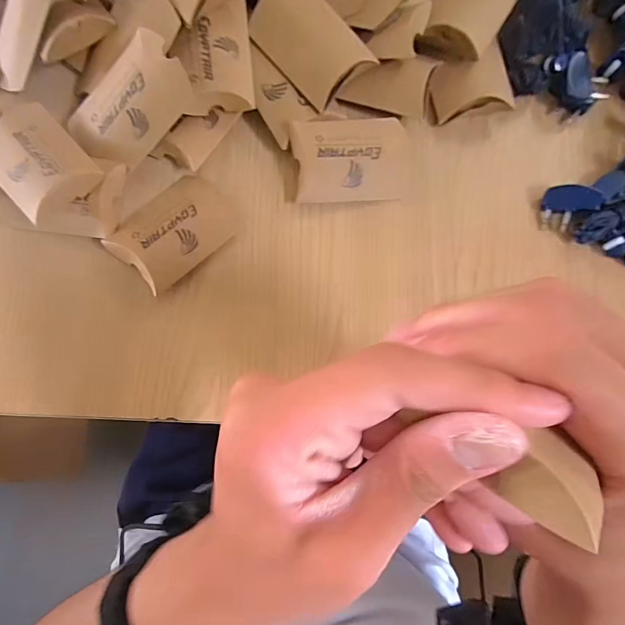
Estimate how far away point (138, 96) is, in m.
0.256
